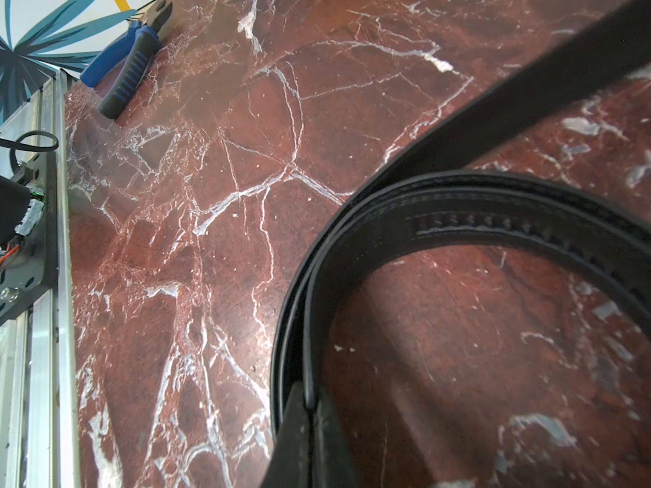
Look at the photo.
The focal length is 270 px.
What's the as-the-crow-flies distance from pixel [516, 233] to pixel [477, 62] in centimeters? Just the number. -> 9.8
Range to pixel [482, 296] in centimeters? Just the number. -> 11.7
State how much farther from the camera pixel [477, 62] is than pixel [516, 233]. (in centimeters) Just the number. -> 4.1
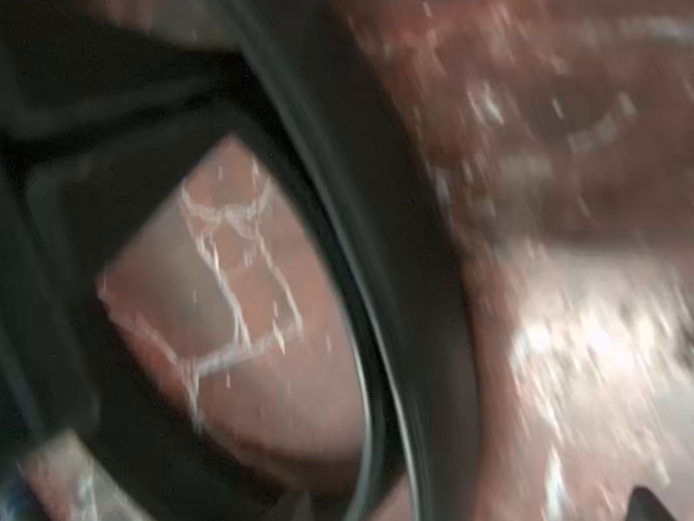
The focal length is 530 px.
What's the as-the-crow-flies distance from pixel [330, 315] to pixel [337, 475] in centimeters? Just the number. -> 6.1
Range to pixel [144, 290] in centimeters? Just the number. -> 24.4
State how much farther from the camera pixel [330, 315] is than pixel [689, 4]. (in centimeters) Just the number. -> 9.3
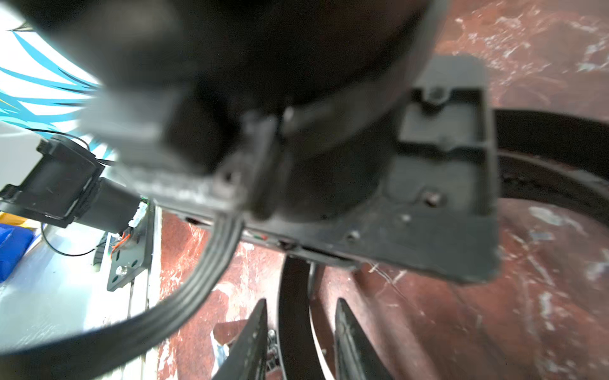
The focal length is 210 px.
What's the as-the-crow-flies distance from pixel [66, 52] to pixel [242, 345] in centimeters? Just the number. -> 7.6
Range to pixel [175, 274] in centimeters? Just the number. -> 24.3
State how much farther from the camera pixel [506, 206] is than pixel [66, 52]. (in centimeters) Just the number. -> 10.0
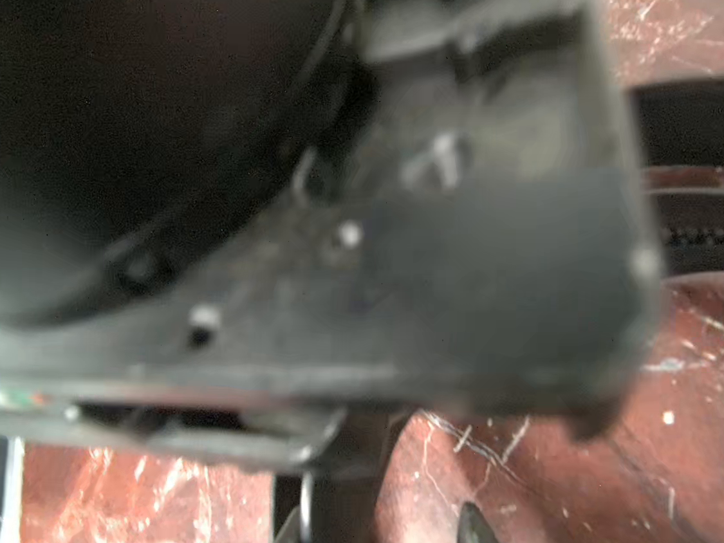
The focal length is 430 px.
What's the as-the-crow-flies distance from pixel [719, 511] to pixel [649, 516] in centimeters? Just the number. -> 1.5
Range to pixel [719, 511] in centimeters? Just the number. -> 10.0
